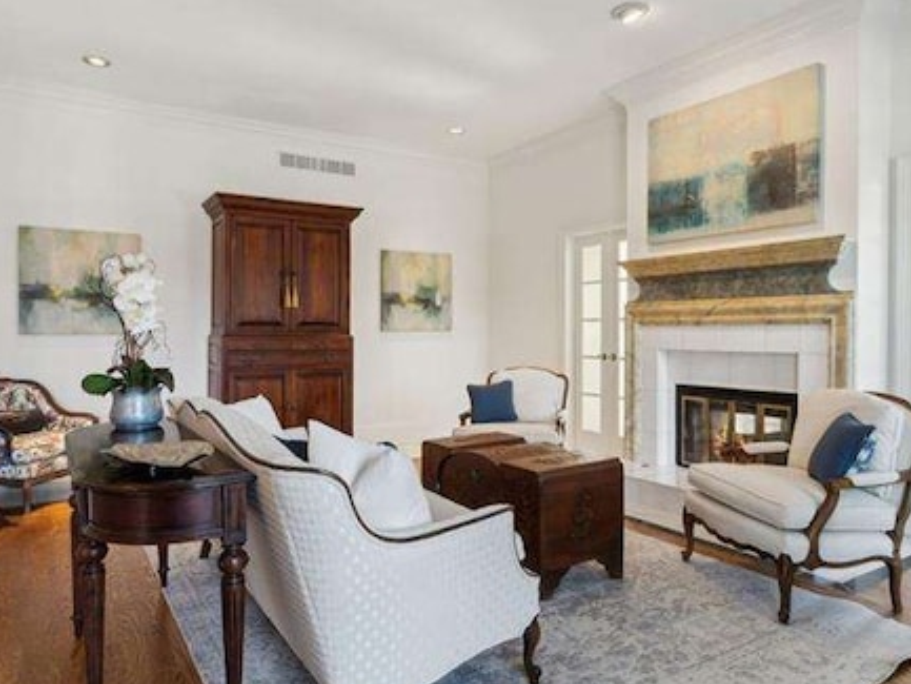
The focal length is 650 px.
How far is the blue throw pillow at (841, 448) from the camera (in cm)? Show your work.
Endpoints: (862, 421), (820, 484)
Real size: about 33.9 cm
Size in pixels = sqrt((862 - 820)^2 + (484 - 421)^2) = 76 px
Distance = focal length * real size / size in pixels = 650 * 33.9 / 76 = 289.9 cm
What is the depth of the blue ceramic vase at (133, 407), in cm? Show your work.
Endpoints: (110, 410), (164, 410)
Real size: about 21.5 cm
Size in pixels = 164 - 110 = 54 px
Distance = focal length * real size / size in pixels = 650 * 21.5 / 54 = 258.8 cm
